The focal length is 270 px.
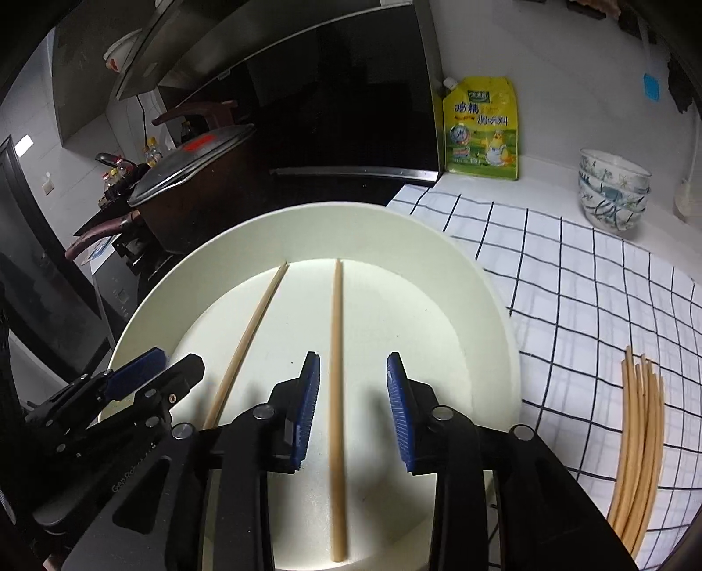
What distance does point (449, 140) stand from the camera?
1.213 ft

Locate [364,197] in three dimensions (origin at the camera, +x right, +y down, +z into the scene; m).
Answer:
(0.019, -0.156, 0.392)

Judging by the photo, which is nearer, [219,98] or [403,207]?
[403,207]

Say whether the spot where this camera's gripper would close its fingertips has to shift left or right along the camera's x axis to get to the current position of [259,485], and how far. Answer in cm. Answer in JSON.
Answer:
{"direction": "left", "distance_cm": 2.3}

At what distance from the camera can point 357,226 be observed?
0.730ft

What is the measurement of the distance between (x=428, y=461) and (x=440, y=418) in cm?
1.5

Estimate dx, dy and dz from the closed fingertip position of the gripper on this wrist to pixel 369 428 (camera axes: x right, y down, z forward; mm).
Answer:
(9, 42, 21)

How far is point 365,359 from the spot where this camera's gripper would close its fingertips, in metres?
0.055

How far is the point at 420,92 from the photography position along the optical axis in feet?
0.963

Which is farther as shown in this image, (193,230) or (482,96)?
(482,96)

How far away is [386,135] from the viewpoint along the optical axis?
380 millimetres

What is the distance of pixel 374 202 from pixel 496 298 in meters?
0.291

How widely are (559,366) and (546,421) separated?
0.048 meters

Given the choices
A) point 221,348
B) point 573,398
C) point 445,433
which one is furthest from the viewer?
point 221,348

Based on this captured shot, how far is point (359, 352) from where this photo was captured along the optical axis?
0.187m

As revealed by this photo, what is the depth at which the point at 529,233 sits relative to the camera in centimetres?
25.3

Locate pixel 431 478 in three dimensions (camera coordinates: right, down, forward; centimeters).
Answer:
(4.4, 10.0, 12.2)

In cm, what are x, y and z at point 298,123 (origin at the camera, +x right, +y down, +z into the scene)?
(-10.7, -34.6, 44.0)

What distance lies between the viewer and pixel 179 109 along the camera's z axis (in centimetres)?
21.5

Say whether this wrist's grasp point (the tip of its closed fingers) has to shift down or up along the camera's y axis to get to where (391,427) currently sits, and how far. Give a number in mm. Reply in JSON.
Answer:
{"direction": "down", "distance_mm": 40}

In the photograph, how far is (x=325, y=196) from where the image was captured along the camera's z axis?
422 mm

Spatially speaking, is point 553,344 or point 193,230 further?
point 193,230

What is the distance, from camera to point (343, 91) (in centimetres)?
34.6

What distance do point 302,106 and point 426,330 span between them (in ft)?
1.518

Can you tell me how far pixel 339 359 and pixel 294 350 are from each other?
37 mm

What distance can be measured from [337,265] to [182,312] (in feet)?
0.534

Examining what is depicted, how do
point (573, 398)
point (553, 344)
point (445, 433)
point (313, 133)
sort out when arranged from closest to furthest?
1. point (445, 433)
2. point (573, 398)
3. point (553, 344)
4. point (313, 133)
